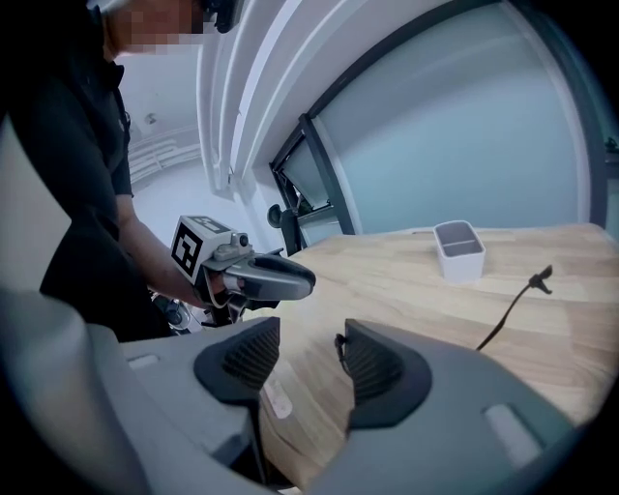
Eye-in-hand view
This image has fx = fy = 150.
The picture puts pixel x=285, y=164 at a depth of 180 cm.
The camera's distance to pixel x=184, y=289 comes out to 16 cm.
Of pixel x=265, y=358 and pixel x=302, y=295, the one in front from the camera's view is pixel x=265, y=358.
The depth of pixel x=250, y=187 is 218 cm.
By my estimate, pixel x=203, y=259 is 15 cm from the camera.
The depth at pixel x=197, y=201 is 226 cm.
